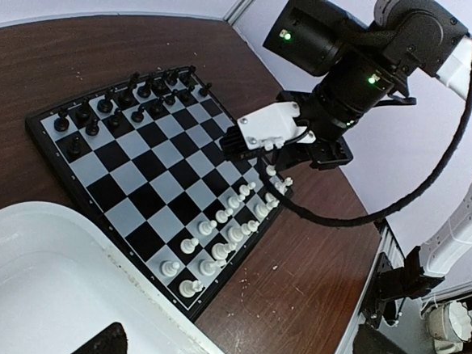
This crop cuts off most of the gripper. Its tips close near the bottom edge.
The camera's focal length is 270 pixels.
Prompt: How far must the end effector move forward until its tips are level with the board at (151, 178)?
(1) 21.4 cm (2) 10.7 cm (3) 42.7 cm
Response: 1

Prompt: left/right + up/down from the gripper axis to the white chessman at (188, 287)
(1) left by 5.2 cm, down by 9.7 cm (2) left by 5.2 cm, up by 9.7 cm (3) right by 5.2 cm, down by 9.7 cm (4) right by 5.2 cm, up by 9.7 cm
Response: 1

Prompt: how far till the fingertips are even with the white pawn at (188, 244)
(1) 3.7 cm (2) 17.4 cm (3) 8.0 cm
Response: 2

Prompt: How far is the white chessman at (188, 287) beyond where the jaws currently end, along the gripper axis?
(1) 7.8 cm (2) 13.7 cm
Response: 2

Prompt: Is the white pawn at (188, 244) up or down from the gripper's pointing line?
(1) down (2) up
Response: 1

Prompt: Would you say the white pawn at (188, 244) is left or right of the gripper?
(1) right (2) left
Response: 2

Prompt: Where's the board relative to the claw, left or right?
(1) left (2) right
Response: 1

